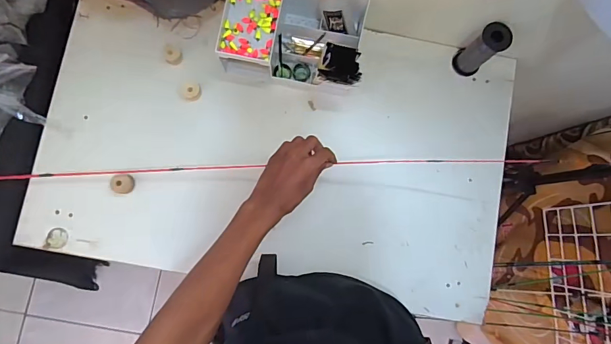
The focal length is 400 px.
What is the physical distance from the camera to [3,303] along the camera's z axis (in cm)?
129.5

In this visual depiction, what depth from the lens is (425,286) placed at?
692 millimetres

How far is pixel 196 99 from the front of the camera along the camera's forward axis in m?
0.701

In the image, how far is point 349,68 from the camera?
624mm

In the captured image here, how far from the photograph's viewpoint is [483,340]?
4.261 feet

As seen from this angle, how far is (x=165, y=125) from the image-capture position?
0.730 metres

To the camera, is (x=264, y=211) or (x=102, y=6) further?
(x=102, y=6)

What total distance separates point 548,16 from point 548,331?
2.463 feet

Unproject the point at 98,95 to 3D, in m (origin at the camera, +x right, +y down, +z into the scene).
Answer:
(-0.366, -0.135, 0.698)

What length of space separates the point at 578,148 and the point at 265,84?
2.562 feet

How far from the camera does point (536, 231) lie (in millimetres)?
1117

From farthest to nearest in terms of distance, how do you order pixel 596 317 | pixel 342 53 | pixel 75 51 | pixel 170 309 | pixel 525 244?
1. pixel 525 244
2. pixel 596 317
3. pixel 75 51
4. pixel 342 53
5. pixel 170 309

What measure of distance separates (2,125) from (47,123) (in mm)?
76

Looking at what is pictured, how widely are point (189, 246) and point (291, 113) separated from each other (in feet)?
0.966

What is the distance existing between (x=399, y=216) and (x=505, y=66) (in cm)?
35.2

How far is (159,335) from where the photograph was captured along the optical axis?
392 millimetres

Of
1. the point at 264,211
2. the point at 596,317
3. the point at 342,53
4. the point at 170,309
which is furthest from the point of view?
the point at 596,317

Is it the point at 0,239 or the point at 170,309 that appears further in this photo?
the point at 0,239

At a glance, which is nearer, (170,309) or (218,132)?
(170,309)

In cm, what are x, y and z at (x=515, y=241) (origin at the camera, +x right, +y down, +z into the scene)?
(62.1, 20.5, 117.0)

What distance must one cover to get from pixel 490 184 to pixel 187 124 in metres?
0.566

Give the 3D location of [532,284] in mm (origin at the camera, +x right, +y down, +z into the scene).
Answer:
(622, 307, 1082)

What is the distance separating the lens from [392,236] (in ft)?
2.280
